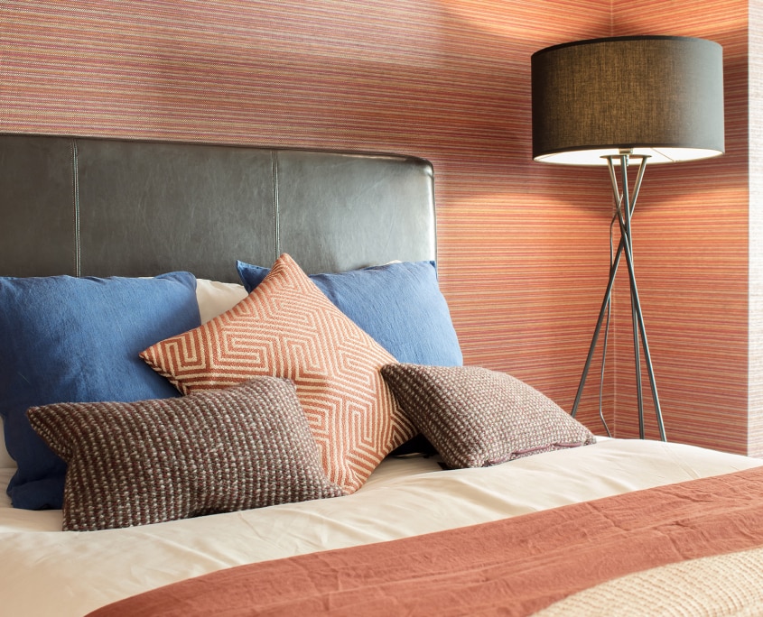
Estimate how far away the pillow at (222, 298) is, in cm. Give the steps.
Edge pixels: (196, 294), (247, 295)
Real size: about 12.9 cm
Apparent size = sqrt((247 - 196)^2 + (295 - 294)^2) = 51 px
Focal length: about 900 px
Depth = focal length * real size / apparent size = 900 * 12.9 / 51 = 227.6 cm
